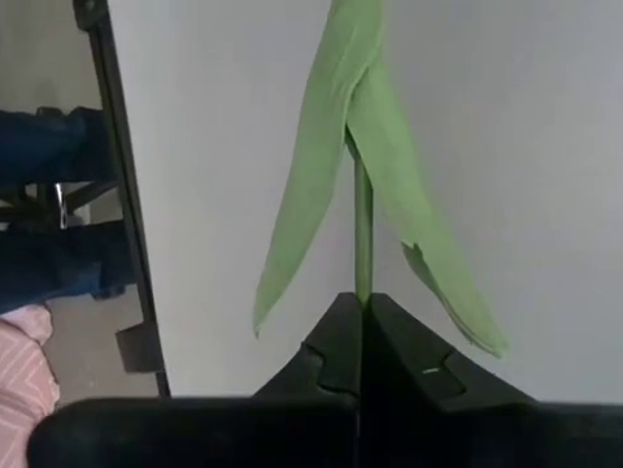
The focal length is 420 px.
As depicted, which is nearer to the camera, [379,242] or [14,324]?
[379,242]

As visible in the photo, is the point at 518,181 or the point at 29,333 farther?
the point at 29,333

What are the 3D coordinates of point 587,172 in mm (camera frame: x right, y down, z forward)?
(98, -22, 144)

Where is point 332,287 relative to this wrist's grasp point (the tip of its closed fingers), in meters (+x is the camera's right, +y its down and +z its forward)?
(-0.005, 0.005, 0.080)

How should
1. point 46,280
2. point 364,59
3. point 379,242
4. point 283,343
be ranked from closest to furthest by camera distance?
point 364,59 → point 379,242 → point 283,343 → point 46,280

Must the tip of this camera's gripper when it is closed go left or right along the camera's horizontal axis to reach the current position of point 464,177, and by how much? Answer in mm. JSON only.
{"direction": "right", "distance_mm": 44}

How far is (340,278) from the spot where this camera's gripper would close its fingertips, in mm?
79

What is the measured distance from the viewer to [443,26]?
15.9 centimetres

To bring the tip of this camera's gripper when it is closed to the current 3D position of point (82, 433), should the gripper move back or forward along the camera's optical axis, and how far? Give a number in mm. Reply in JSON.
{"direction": "back", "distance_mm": 72}

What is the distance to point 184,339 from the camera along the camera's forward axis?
0.228 meters

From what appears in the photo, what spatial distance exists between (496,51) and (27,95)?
1790 millimetres

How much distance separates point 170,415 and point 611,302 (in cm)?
16.1

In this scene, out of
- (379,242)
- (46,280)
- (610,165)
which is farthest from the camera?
(46,280)

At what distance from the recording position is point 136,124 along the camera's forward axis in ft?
0.751

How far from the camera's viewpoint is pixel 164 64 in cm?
21.8

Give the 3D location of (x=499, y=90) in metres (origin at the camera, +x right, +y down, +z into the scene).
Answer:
(0.070, -0.053, 0.153)

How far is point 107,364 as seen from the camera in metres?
1.522

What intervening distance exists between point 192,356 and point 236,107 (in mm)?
131

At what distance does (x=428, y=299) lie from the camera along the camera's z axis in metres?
0.171

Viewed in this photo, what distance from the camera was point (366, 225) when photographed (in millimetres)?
112

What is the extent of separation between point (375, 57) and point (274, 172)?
9.9 cm

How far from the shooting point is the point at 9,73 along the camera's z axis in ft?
5.100

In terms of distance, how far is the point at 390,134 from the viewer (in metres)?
0.103

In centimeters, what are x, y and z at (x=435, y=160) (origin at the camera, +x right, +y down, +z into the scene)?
(4.9, -2.9, 16.5)

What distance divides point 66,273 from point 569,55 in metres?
0.870

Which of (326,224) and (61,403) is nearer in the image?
(326,224)

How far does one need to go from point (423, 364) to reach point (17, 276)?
834mm
